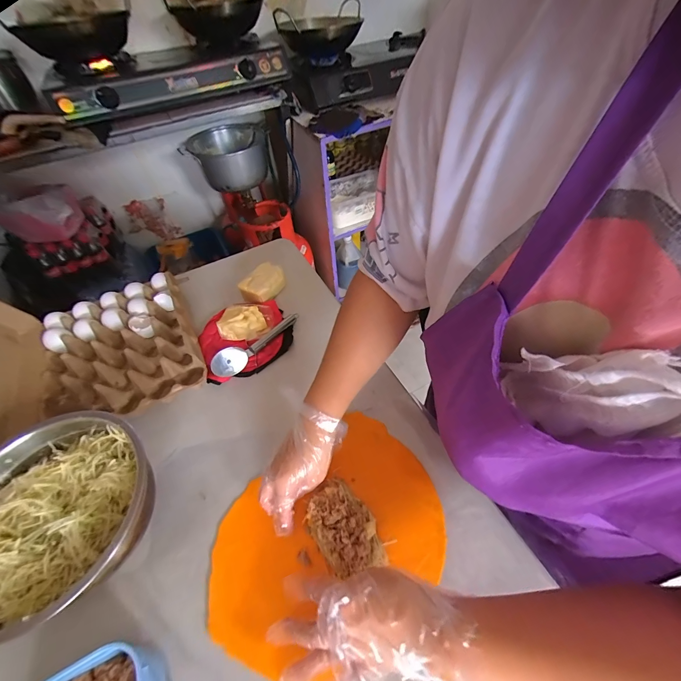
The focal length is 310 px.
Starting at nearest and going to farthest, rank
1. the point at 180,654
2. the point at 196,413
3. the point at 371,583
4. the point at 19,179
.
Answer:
the point at 371,583 → the point at 180,654 → the point at 196,413 → the point at 19,179

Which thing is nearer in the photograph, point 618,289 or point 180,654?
point 618,289

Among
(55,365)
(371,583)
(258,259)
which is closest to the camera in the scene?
(371,583)

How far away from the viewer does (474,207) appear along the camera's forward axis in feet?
0.67

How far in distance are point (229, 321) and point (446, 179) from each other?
0.43 meters

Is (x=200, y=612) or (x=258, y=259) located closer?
(x=200, y=612)

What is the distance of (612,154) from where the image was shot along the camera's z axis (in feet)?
0.44

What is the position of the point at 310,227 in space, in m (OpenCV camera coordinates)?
(-0.132, -0.498, 1.340)

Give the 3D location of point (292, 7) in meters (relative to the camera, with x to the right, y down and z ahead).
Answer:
(-0.190, -1.333, 1.221)

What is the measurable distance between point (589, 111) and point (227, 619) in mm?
522

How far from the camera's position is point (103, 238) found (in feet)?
3.82

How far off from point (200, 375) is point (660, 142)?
0.57 metres

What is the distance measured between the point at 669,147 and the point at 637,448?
0.429 feet

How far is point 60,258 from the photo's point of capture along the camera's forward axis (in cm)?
106.7

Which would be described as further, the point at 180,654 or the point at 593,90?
the point at 180,654

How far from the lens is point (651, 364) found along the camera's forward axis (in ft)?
0.46

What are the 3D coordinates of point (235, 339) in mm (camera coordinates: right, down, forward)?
(-191, -2, 553)

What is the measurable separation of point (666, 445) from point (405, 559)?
1.020ft

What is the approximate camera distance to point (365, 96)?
1.14m

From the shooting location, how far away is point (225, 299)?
766mm

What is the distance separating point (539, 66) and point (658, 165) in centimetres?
7.6

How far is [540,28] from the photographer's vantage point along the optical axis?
149 millimetres

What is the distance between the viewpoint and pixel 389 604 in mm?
274
